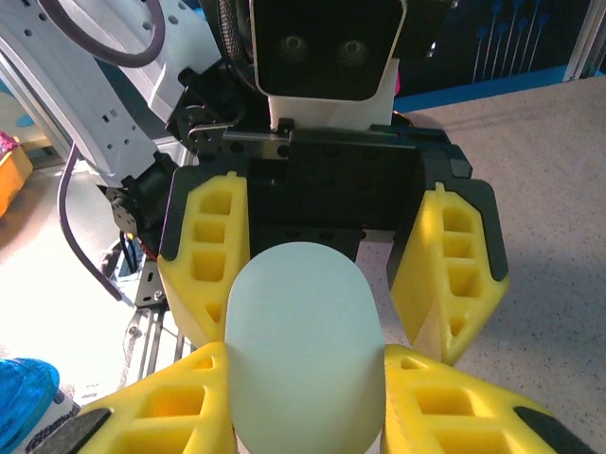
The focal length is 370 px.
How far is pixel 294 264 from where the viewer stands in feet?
0.343

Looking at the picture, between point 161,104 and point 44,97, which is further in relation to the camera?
point 44,97

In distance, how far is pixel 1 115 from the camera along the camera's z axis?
840mm

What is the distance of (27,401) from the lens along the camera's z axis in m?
0.289

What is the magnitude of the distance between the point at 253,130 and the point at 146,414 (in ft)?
0.397

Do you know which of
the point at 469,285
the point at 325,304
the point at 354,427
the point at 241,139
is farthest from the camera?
the point at 241,139

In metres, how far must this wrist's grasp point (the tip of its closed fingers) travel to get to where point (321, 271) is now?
0.026

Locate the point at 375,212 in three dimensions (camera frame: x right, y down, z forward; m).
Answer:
(0.032, -0.008, 0.167)

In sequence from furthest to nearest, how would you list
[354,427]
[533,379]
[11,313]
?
[11,313]
[533,379]
[354,427]

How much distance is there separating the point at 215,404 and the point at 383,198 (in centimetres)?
11.7

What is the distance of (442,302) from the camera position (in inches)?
4.58

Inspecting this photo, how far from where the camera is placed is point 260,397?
6.6cm

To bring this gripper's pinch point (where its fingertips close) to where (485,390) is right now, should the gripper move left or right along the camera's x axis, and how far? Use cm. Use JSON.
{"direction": "right", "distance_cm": 3.2}

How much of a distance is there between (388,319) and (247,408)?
36.4 centimetres

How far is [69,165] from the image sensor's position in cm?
38.6

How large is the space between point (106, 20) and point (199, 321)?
0.233 metres

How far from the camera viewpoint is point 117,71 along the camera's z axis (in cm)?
64.7

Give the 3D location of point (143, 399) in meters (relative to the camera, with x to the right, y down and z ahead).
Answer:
(-0.029, 0.030, 0.065)

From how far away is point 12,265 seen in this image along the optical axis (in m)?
0.568

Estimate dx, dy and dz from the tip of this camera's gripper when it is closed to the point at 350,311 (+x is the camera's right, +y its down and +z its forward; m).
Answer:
(0.011, -0.014, 0.003)

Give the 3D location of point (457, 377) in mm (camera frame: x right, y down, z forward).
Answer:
(30, 29, 71)

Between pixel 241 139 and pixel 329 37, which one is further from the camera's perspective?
pixel 241 139

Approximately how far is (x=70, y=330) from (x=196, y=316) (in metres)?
0.455

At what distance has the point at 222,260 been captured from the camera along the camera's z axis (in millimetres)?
119

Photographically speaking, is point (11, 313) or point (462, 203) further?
point (11, 313)

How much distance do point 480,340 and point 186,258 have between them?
351 mm

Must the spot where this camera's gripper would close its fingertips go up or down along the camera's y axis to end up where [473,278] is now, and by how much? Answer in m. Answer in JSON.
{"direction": "up", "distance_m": 0.019}
